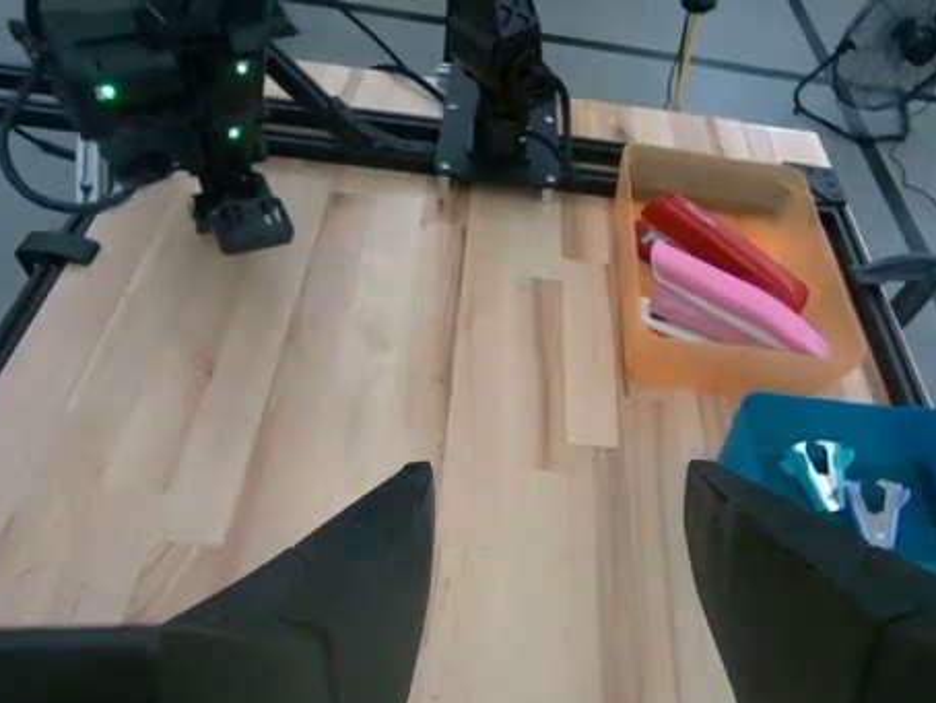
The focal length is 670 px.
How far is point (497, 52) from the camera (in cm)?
58.4
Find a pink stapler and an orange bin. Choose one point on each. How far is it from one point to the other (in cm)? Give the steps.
Pink stapler: at (704, 299), depth ~ 54.9 cm
Orange bin: at (753, 194), depth ~ 68.9 cm
Gap across the image ~ 15.6 cm
Depth gap = 68.9 - 54.9 = 14.0 cm
Distance = sqrt(gap across the image**2 + depth gap**2) = sqrt(15.6**2 + 14.0**2) = 21.0 cm
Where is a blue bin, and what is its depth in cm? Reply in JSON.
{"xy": [918, 446], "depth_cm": 52.3}
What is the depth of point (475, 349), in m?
0.566
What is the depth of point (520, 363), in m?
0.563
